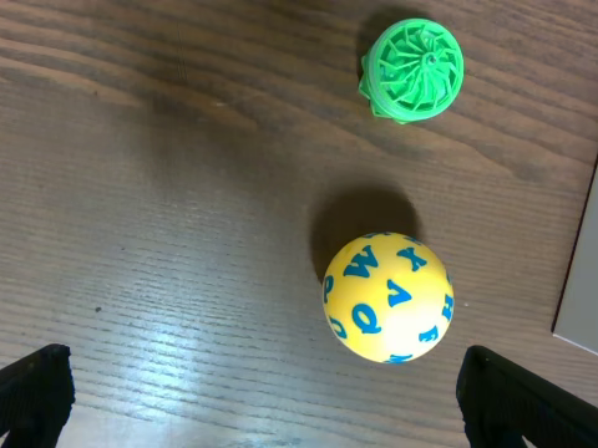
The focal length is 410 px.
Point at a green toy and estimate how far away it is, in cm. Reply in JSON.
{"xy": [412, 62], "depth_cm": 20.5}
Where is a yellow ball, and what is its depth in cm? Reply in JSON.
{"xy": [388, 290], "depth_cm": 18.2}
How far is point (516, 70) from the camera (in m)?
0.24
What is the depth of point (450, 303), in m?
0.19
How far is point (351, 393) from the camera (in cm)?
25.0
